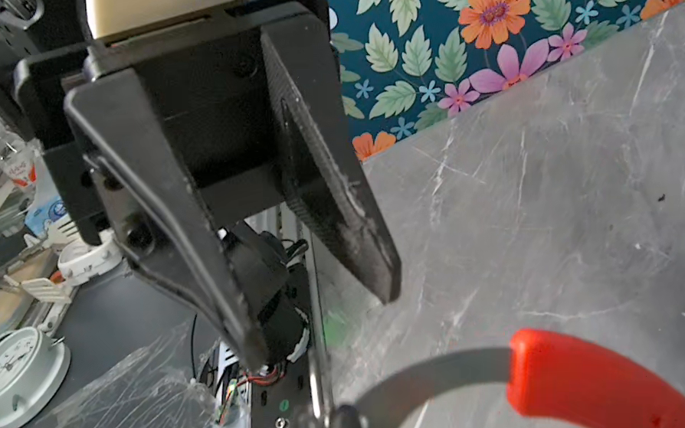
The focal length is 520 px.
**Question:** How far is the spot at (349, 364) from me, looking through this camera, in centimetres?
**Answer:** It's about 52.6 centimetres away.

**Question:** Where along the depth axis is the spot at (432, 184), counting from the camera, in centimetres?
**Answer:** It's 64.8 centimetres away.

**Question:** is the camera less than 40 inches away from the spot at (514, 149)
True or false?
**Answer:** True

